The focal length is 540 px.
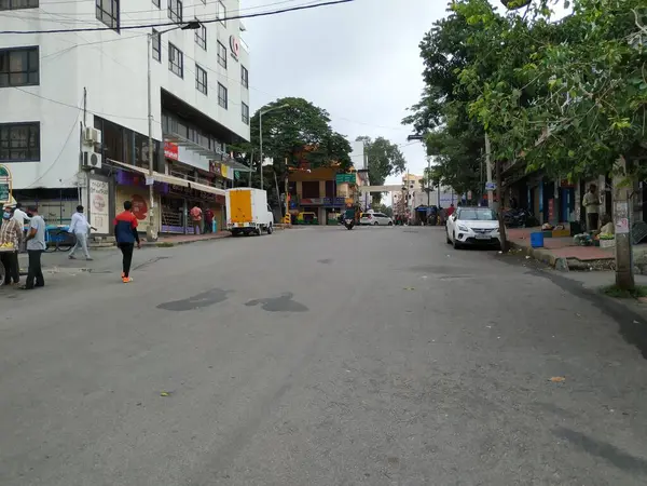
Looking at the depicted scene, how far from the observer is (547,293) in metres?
9.48

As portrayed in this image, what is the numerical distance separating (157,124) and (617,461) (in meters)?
28.7

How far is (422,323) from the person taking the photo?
23.5 ft

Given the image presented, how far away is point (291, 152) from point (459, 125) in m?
30.5

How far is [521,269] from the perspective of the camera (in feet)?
42.8

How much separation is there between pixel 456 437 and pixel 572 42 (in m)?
5.95

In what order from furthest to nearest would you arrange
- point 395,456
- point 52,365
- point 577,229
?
1. point 577,229
2. point 52,365
3. point 395,456

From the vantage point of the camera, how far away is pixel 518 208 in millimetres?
34844

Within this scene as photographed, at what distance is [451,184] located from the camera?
41.7m

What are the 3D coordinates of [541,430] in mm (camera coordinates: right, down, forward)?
(1558, 1335, 3871)

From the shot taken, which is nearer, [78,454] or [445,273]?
[78,454]

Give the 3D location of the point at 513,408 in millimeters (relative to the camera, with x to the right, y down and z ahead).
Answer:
(1497, 1302, 4270)

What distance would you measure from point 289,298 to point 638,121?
18.4 ft

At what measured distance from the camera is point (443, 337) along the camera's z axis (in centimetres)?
644

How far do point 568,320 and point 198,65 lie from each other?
104 ft

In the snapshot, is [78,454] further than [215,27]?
No

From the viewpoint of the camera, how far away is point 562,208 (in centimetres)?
2638

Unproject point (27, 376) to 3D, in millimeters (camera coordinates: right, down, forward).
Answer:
(-2780, 1251, 5098)

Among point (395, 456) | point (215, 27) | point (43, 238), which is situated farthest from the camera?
point (215, 27)

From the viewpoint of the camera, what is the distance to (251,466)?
11.0 ft

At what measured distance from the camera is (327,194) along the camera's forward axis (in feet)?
215

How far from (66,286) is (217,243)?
12.9 metres

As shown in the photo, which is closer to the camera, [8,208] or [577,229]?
[8,208]
